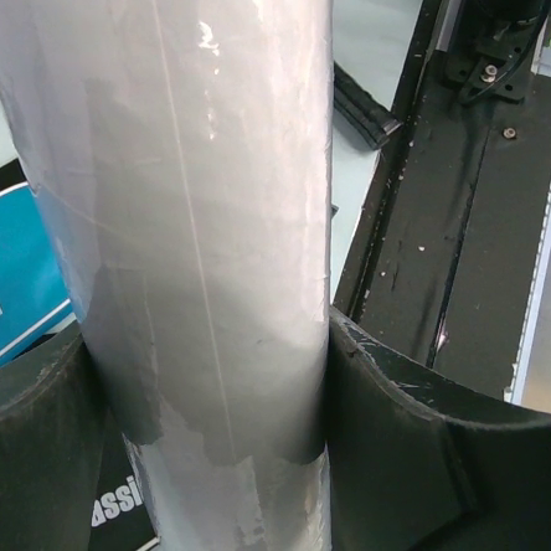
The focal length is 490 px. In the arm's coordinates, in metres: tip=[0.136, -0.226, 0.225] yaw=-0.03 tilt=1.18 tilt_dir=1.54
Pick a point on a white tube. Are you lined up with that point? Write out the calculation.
White tube: pixel (164, 82)
Where the gripper would land if it went straight down: (219, 314)
Gap right in the image: about -0.008 m
Gap up in the image: about 0.018 m
Image right, in the arm's axes = (cos(yaw), sin(yaw)) = (cos(-0.03), sin(-0.03)) = (1.000, -0.030)
Image up, in the arm's axes = (-sin(yaw), cos(yaw)) = (0.030, 1.000)
Move = gap right * image right + gap up * image up = -0.008 * (1.000, -0.030) + 0.018 * (0.030, 1.000) = (-0.007, 0.018) m
New position = tip + move = (0.136, -0.226) + (-0.007, 0.018) = (0.129, -0.208) m
Distance to move = sqrt((-0.007)^2 + 0.018^2) = 0.019 m
Lined up (within 0.02 m)? 0.019 < 0.02, so yes
